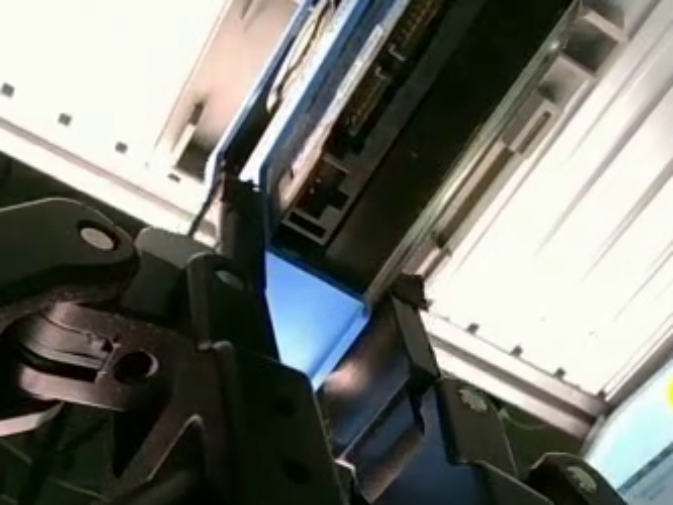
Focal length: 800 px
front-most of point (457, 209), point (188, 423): point (188, 423)
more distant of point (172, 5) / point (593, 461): point (593, 461)
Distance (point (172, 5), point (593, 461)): 43 cm
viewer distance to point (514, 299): 58 cm
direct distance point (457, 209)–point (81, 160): 25 cm
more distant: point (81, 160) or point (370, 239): point (81, 160)
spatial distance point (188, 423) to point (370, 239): 6 cm
